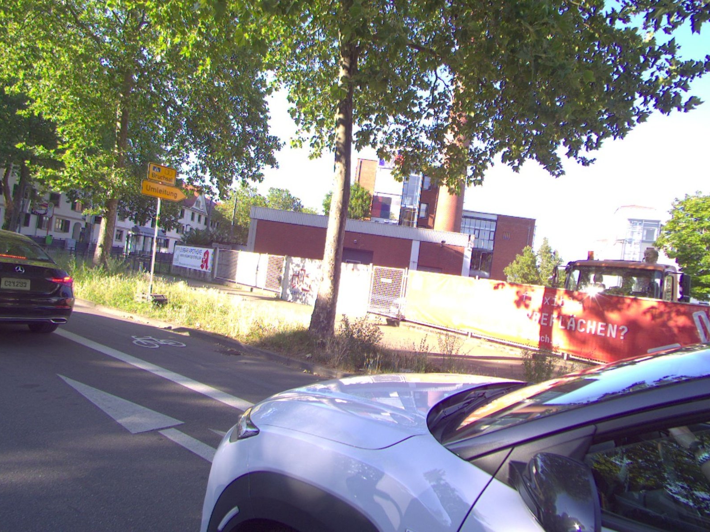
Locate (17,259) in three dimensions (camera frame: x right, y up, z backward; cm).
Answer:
(-459, 9, -598)

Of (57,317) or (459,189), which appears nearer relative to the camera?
(57,317)

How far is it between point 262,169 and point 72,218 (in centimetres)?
5161

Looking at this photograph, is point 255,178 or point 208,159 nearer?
point 255,178

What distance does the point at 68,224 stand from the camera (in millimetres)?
57332

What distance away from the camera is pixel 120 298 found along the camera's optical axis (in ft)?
35.0

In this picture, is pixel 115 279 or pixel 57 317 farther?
pixel 115 279

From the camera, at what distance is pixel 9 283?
557 cm

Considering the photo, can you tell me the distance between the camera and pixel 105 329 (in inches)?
313

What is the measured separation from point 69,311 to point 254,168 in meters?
14.8

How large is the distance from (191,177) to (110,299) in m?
10.2

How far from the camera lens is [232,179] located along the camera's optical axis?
19.8 m

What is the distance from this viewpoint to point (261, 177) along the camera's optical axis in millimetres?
18648

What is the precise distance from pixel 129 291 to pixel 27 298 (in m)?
6.54

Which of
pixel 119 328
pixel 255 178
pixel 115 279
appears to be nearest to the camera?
pixel 119 328

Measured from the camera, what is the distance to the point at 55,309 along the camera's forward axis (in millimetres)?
6071

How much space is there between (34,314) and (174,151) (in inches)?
565

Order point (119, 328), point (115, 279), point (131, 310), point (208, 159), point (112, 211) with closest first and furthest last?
1. point (119, 328)
2. point (131, 310)
3. point (115, 279)
4. point (112, 211)
5. point (208, 159)

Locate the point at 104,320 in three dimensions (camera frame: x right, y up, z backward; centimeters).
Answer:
(-516, -108, -899)

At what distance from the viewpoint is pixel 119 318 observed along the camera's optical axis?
9.45m

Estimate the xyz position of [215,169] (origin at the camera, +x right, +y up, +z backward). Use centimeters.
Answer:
(-593, 391, -1864)

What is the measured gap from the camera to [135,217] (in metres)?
59.4

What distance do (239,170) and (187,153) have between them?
2454 mm
